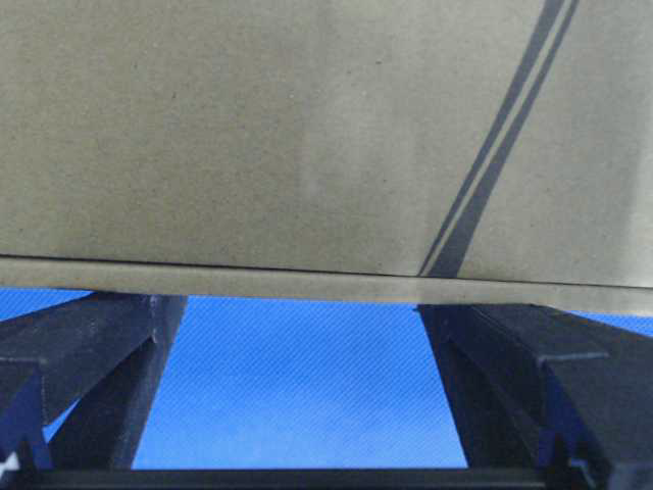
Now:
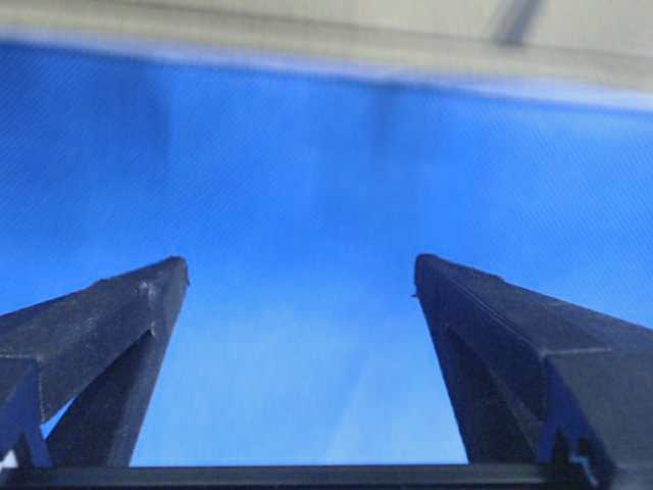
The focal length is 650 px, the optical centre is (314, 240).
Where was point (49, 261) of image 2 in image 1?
hidden
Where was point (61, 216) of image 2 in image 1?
hidden
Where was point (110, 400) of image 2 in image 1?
on the gripper
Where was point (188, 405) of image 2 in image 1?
out of view
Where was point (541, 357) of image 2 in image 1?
on the gripper
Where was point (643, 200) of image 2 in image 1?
hidden
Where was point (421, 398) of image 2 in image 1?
out of view
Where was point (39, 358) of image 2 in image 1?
on the gripper
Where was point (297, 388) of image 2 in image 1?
out of view
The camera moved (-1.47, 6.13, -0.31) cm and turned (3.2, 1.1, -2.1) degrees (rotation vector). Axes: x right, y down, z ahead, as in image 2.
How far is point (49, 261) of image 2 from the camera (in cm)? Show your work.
Match in image 1: hidden, so can't triangulate
Depth ≈ 20.7 cm
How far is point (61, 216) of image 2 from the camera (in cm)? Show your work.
Match in image 1: hidden, so can't triangulate
Depth ≈ 20.5 cm
